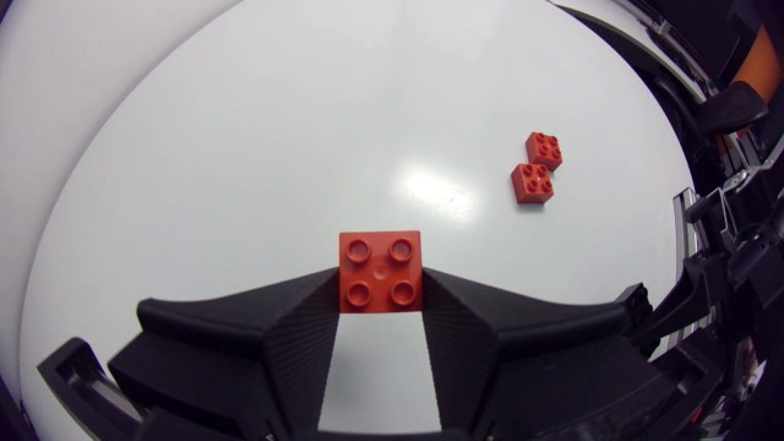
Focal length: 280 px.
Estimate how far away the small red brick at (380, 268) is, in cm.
10.5
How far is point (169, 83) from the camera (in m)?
0.308
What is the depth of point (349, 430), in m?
0.147
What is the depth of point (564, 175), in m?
0.244
